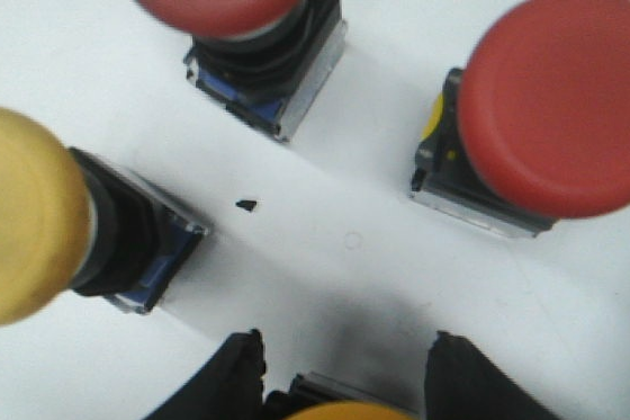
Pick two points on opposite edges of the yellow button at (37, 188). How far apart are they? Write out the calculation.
True span ≈ 3.1 cm
Edges: (37, 124), (37, 309)
Span in the image = 309 - 124 = 185 px
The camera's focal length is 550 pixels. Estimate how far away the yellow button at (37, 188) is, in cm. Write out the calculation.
Depth = focal length × true span / span in the image = 550 × 3.1 / 185 = 9.2 cm
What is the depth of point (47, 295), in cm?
9.4
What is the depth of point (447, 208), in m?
0.154
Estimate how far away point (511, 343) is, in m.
0.164
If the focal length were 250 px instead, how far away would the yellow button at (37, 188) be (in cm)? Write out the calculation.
Depth = focal length × true span / span in the image = 250 × 3.1 / 185 = 4.2 cm
